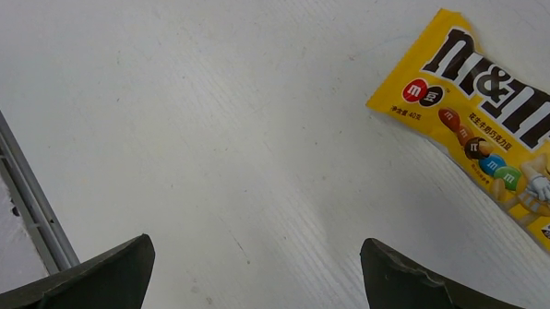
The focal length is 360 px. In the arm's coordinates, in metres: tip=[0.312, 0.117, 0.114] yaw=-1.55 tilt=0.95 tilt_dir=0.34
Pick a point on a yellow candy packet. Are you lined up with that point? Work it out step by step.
Yellow candy packet: at (499, 126)
Spot straight below the gripper: (322, 231)
Gap right in the picture ≈ 0.097 m
Gap up in the picture ≈ 0.056 m
Picture right, in the arm's axes = (cos(yaw), sin(yaw)) = (cos(-1.55), sin(-1.55)) = (0.021, -1.000)
Picture up, in the arm's axes = (-sin(yaw), cos(yaw)) = (1.000, 0.021)
Move = gap right × picture right + gap up × picture up = 0.097 × (0.021, -1.000) + 0.056 × (1.000, 0.021) = (0.058, -0.096) m
Target = tip + move = (0.312, 0.117) + (0.058, -0.096) = (0.370, 0.021) m
Length of the move = √(0.058² + (-0.096)²) = 0.112 m
Lined up (within 0.02 m)? 0.112 ≥ 0.02, so no
